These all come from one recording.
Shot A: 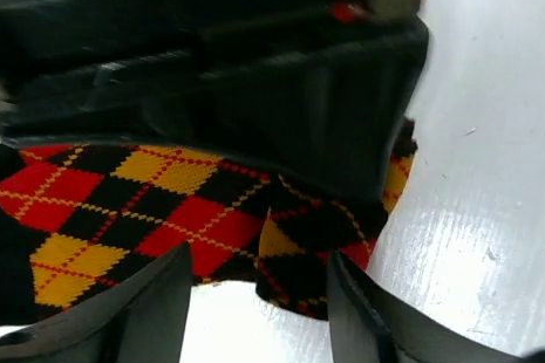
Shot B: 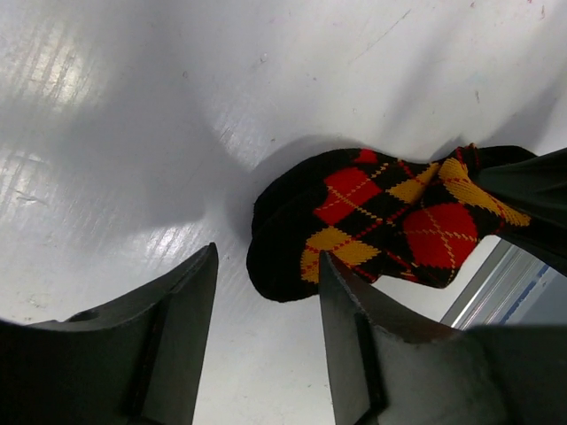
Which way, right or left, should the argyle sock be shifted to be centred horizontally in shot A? right
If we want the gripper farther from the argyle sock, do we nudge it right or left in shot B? left
